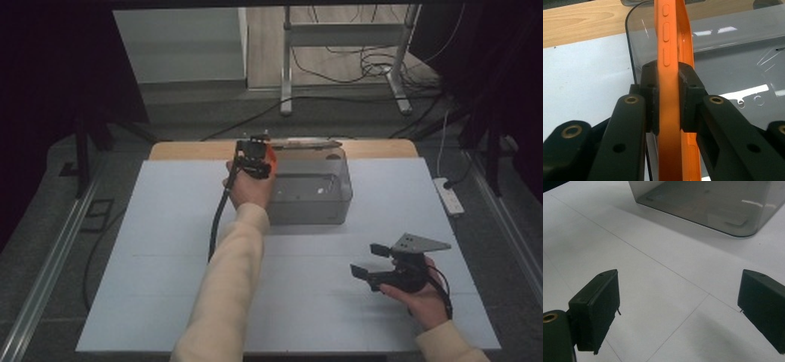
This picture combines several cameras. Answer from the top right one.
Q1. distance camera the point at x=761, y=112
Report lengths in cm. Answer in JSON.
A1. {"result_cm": 20}

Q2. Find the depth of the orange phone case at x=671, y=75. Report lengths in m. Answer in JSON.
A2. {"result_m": 0.10}

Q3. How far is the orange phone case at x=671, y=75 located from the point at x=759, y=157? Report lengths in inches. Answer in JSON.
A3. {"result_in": 2}

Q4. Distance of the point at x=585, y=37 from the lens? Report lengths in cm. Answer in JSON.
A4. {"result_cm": 26}

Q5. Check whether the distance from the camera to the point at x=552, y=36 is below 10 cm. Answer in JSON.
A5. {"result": false}

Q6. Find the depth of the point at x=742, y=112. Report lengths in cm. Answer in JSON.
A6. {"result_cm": 20}

